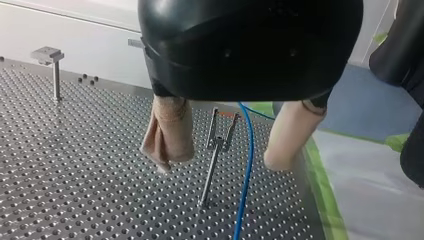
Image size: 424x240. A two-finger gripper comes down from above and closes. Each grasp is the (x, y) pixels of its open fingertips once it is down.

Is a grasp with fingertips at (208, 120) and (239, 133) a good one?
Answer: Yes

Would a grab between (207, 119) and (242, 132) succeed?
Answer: Yes

